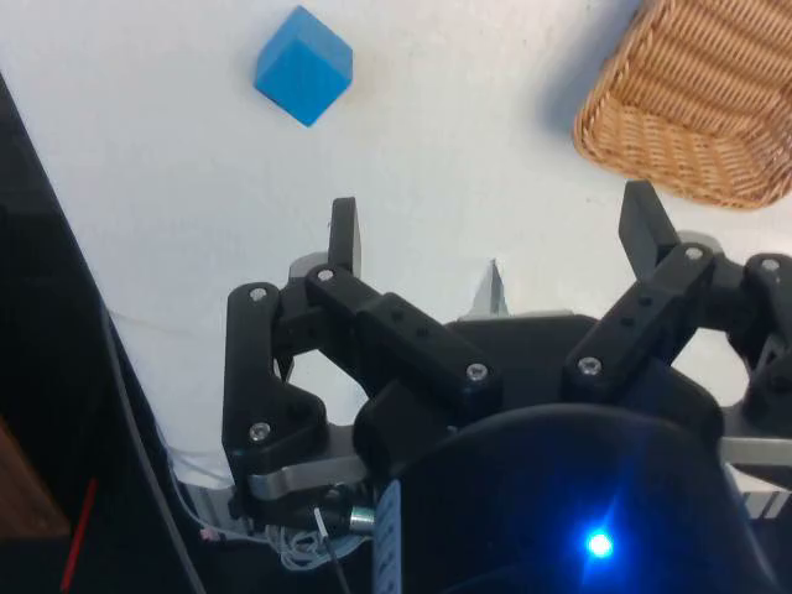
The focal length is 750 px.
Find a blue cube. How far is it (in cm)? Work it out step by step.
Position in the image: (306, 64)
Edge pixels: (274, 103), (333, 33)
Size in pixels = sqrt((333 - 274)**2 + (103 - 33)**2) = 92 px
True size ~ 6.7 cm
Distance from the camera = focal length * true size / size in pixels = 750 * 6.7 / 92 = 54.6 cm
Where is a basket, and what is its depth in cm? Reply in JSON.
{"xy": [693, 111], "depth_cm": 58.0}
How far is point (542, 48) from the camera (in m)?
0.558
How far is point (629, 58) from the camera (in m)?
0.494
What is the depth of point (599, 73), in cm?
57.1
